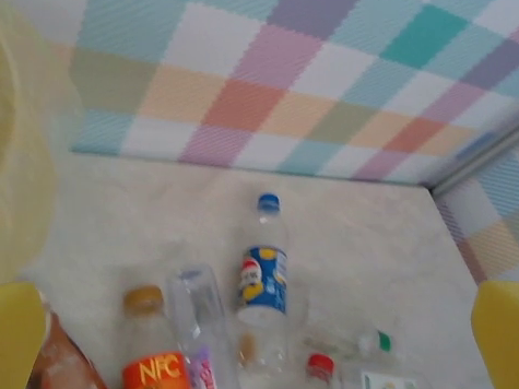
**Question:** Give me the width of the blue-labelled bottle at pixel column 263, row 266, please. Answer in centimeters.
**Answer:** 5.6

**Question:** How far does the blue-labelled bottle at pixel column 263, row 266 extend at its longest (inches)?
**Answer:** 8.6

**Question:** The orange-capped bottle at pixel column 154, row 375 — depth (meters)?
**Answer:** 0.380

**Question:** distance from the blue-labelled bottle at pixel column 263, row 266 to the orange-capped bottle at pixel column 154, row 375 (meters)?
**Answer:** 0.176

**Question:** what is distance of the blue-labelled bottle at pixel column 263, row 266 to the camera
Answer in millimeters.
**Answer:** 512

